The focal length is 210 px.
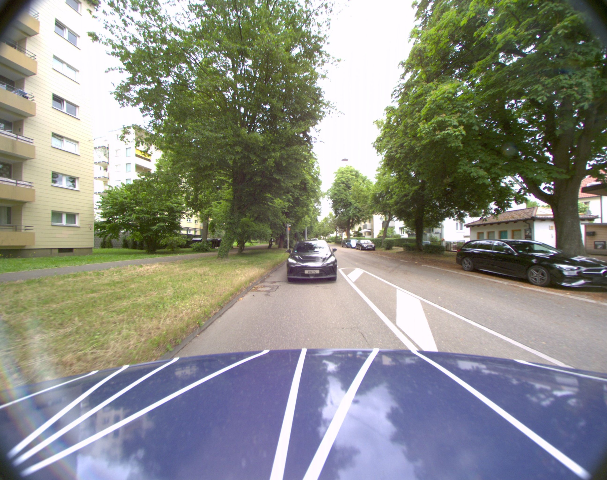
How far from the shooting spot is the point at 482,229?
21.1 meters

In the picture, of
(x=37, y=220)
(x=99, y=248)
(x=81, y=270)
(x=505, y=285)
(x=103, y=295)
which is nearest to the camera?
(x=103, y=295)

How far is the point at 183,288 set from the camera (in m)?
5.97

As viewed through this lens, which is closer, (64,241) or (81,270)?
(81,270)

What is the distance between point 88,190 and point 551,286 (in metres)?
26.1

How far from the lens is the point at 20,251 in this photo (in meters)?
12.9

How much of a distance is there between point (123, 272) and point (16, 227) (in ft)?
37.0

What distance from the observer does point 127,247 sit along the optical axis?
73.5 feet

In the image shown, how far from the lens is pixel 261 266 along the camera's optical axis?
1133cm

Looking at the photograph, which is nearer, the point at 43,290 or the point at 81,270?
the point at 43,290

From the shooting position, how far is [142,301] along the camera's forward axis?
464 centimetres

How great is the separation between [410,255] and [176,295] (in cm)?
1813

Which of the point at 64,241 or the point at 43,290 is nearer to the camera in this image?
the point at 43,290

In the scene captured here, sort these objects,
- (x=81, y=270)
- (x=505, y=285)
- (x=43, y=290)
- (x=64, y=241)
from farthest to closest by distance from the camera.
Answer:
(x=64, y=241)
(x=81, y=270)
(x=505, y=285)
(x=43, y=290)

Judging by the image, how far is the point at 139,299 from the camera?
15.6ft

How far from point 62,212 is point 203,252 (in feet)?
32.8

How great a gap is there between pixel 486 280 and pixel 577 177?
4.90 metres

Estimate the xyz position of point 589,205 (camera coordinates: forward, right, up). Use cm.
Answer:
(3119, 4168, 538)

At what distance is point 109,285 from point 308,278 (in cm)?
586

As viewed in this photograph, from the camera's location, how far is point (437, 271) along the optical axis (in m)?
10.1

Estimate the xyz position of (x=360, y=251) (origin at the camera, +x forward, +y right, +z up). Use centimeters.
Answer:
(2558, 666, -106)

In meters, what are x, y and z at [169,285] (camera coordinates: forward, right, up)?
(6.10, -3.87, -1.24)

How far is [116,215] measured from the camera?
17.0 m
